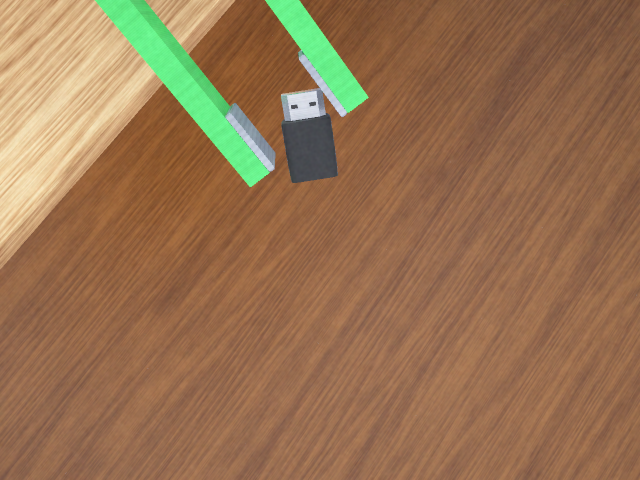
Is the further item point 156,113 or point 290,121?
point 156,113

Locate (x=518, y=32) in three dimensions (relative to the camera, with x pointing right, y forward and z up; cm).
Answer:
(40.5, 130.7, 42.4)

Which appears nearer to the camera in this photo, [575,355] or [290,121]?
[290,121]

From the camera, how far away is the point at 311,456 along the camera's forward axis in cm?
111.7

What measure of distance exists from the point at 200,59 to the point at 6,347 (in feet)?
2.099

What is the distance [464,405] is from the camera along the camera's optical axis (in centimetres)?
115.1

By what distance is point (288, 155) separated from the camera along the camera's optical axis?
8.54 inches

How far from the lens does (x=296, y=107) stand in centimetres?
21.4

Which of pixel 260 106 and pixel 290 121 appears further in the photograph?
pixel 260 106

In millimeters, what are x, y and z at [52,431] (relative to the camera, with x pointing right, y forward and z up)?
(-459, 1098, -329)

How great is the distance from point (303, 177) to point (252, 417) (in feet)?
3.183

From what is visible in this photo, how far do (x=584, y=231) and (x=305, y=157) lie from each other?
44.76 inches

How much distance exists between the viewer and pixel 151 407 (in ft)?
3.662

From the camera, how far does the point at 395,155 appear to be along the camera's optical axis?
123.7 cm

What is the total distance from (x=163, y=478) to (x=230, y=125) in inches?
40.23

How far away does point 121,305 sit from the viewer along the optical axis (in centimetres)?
114.8

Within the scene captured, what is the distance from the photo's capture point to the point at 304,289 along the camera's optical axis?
1.174 meters

